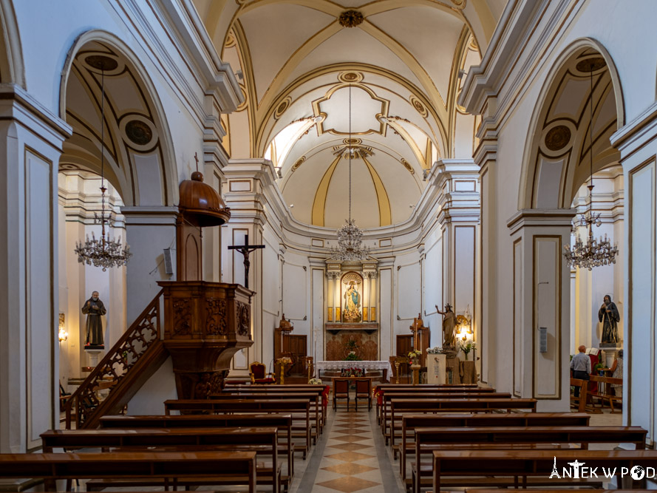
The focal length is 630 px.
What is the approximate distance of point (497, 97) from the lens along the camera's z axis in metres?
10.5

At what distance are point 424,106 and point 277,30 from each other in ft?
14.3

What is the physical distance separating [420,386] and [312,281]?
1466 cm

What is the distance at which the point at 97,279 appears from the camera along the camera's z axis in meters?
15.9

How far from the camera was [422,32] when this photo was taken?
13.9 metres

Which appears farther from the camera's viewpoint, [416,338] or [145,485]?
[416,338]

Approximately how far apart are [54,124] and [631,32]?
196 inches

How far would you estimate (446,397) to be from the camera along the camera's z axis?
27.0 ft

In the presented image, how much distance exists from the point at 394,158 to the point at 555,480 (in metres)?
18.8

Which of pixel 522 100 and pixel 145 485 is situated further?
pixel 522 100

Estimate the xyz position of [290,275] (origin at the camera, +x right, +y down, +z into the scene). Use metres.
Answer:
(-1.41, 1.08, 23.48)

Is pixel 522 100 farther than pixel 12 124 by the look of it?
Yes

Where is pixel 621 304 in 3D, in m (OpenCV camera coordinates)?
(7.27, 1.45, 15.54)

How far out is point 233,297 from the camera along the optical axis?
8.33 meters

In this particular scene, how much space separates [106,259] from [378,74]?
10.7 metres

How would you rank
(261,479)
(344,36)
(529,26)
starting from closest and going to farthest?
(261,479)
(529,26)
(344,36)

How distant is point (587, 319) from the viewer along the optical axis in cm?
1565

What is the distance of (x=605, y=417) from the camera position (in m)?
11.4

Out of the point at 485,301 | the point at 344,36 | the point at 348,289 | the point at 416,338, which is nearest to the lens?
the point at 485,301

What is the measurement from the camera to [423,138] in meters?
20.0

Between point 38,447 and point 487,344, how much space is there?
7.51 meters

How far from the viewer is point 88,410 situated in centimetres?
1050

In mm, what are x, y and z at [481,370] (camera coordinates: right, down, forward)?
(2695, 2187, 11039)
